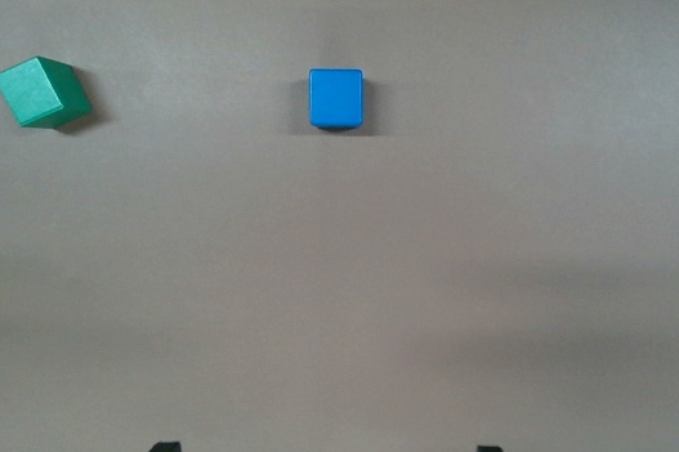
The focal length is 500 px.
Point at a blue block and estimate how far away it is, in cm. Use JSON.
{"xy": [335, 98], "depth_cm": 45.6}
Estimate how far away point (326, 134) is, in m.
0.515
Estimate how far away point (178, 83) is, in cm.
50.3
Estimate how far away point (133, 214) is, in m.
0.536
